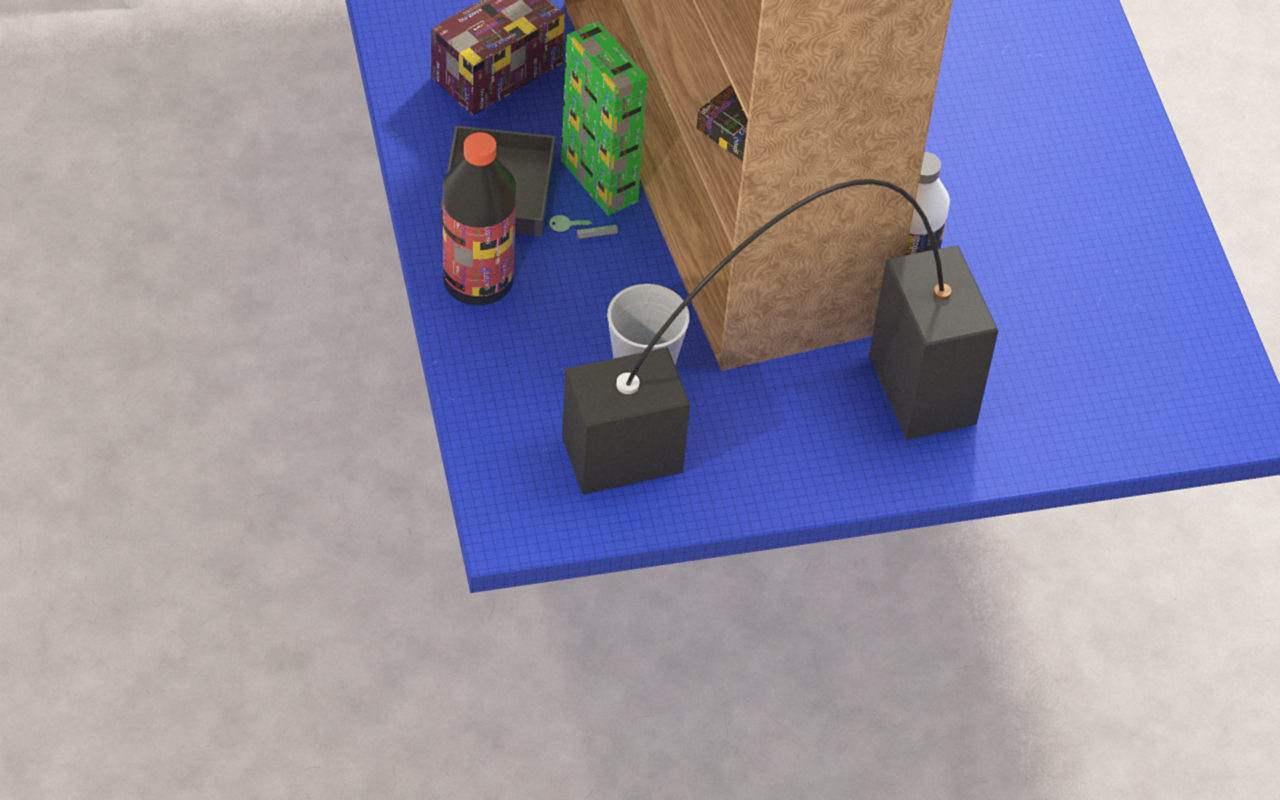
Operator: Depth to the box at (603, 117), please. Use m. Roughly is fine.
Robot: 3.0 m.
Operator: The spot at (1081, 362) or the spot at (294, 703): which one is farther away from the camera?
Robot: The spot at (294, 703).
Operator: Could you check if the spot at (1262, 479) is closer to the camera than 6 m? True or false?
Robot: True.
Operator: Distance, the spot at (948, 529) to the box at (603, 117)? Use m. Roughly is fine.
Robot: 1.1 m.
